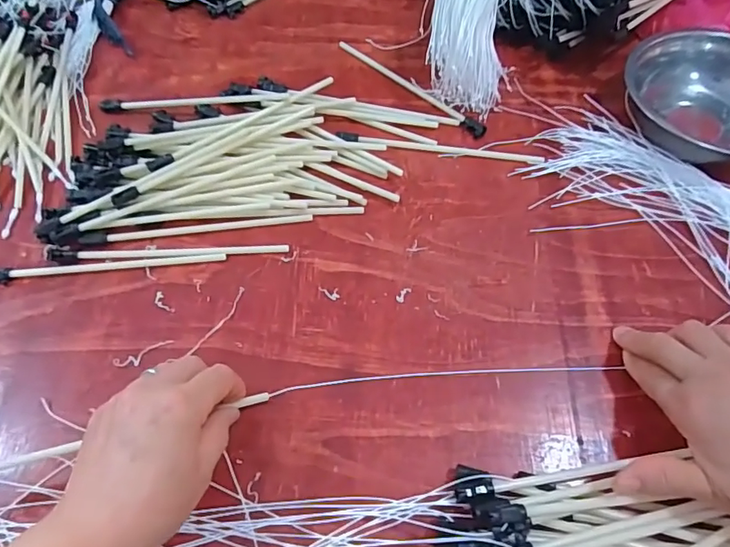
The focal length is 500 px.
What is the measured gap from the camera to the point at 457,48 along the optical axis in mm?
445

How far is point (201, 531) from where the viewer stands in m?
0.318

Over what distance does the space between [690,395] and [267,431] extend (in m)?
0.272

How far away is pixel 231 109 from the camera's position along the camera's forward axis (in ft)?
1.657

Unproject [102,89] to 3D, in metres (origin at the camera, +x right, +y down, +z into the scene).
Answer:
(-0.281, -0.197, 0.534)

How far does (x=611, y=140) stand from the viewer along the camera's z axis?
46.8 cm

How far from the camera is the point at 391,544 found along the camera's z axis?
31.2 centimetres

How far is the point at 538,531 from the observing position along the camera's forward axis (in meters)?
0.303

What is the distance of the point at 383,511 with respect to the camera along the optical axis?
320 mm

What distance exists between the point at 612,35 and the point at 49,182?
0.561 meters

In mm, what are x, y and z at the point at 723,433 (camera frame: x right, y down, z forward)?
(203, 90, 281)

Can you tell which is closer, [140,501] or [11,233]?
[140,501]

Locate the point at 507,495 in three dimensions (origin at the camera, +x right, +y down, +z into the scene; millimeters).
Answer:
(91, 142, 319)

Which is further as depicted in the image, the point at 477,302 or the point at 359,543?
the point at 477,302

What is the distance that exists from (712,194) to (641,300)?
132mm

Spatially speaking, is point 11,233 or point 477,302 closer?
point 477,302

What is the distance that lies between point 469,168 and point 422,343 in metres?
0.185

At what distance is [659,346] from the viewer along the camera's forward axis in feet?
1.095

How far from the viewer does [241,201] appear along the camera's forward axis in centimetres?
44.7

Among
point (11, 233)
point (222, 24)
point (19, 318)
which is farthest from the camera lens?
point (222, 24)

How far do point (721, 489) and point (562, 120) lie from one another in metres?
0.339

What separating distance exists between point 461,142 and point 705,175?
220 millimetres

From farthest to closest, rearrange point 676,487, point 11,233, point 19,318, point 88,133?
1. point 88,133
2. point 11,233
3. point 19,318
4. point 676,487
